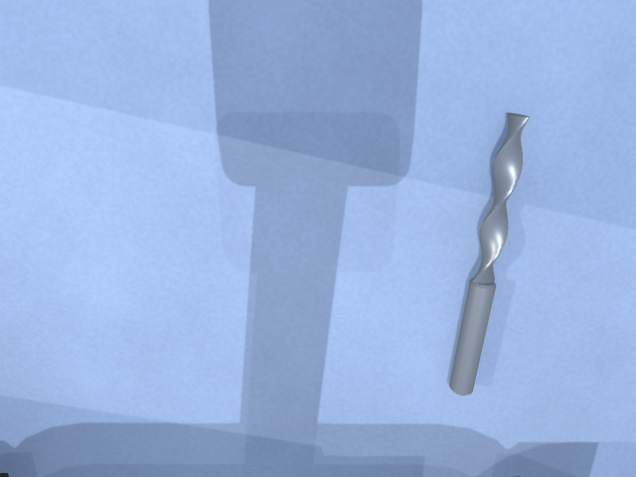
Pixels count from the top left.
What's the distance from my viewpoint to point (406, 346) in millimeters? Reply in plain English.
That's 99 millimetres.
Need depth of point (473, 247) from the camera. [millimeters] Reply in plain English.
91 millimetres from the camera.
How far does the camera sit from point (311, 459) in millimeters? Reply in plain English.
Close to 109 millimetres.
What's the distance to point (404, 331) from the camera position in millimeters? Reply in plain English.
97 millimetres, roughly.
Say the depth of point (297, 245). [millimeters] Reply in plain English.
It's 90 millimetres away.
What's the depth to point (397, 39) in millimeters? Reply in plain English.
77 millimetres.
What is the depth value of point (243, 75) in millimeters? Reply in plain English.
79 millimetres, roughly.
